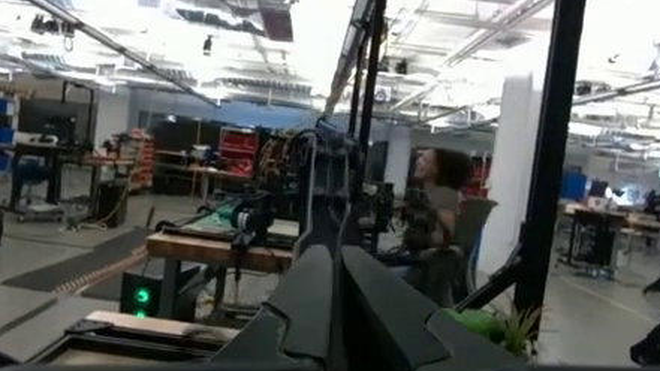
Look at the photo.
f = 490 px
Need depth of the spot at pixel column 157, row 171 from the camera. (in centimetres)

566.8 centimetres

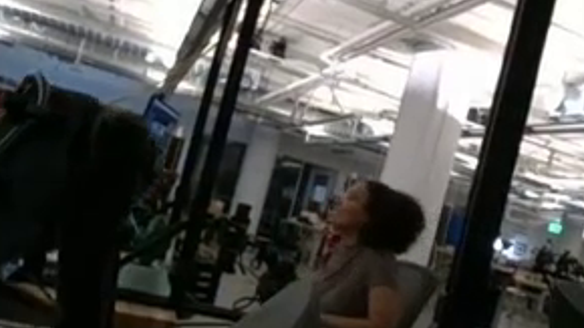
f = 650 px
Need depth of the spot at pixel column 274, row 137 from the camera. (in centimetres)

525.1 centimetres

